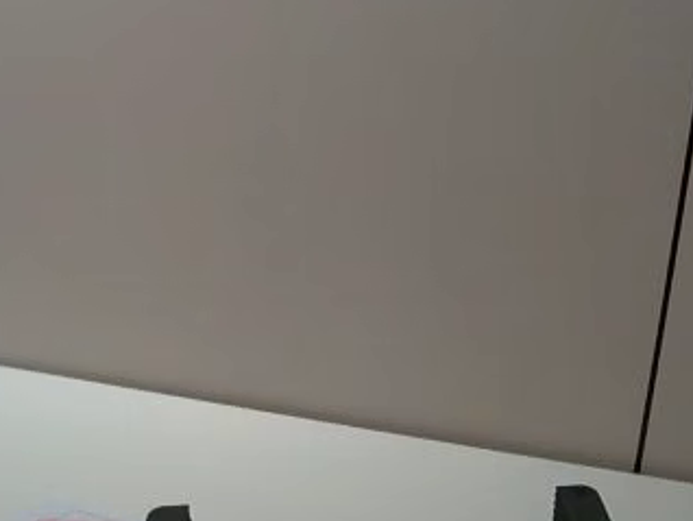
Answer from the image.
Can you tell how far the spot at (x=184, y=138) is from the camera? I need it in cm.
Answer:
~63.9 cm
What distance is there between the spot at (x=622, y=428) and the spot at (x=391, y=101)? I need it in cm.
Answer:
~28.5 cm
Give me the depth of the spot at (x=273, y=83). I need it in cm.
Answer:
~60.4 cm
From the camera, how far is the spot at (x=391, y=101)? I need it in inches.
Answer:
~23.0 in
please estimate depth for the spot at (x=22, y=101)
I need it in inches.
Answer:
~26.3 in
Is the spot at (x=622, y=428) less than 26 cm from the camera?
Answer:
no
